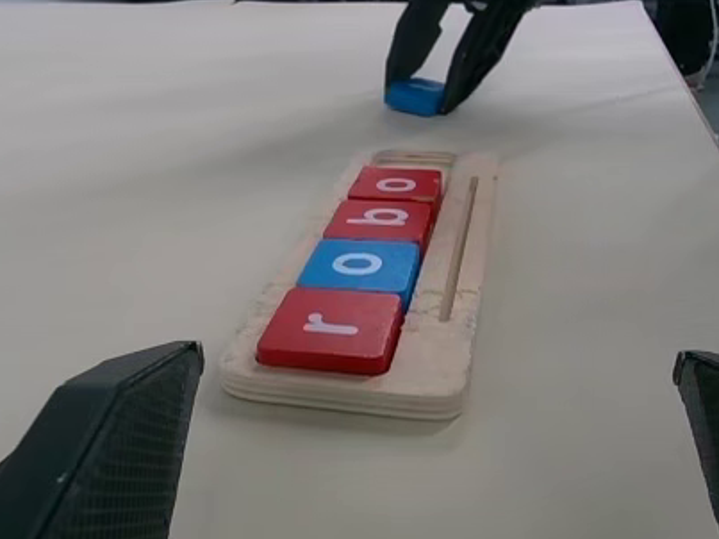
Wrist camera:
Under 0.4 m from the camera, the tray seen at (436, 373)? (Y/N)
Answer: Y
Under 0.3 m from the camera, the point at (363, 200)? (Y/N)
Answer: Y
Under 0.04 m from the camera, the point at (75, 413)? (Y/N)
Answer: N
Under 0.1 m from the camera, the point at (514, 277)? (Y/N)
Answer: N
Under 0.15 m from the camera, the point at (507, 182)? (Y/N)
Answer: N
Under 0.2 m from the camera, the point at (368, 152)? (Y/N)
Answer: N
